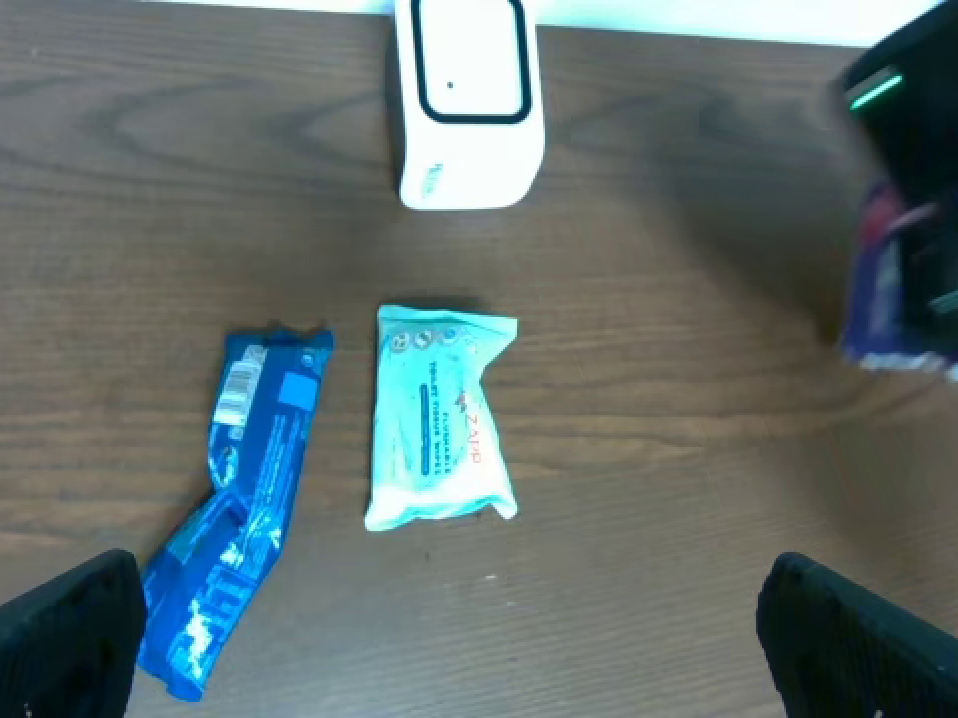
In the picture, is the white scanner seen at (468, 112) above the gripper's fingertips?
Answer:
Yes.
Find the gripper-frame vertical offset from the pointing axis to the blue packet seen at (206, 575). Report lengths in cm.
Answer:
15.3 cm down.
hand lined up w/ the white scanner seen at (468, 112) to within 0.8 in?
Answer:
No.
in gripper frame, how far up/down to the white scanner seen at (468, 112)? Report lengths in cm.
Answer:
3.5 cm up.
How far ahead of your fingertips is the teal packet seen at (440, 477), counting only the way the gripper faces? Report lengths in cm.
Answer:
20.9 cm.
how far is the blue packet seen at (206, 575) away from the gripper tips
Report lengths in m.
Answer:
0.248 m.
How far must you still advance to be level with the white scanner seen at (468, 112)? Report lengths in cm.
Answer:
34.0 cm.
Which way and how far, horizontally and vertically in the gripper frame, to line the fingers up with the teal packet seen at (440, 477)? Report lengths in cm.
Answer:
0.4 cm left / 13.4 cm down.
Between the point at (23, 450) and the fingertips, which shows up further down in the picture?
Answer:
The fingertips.
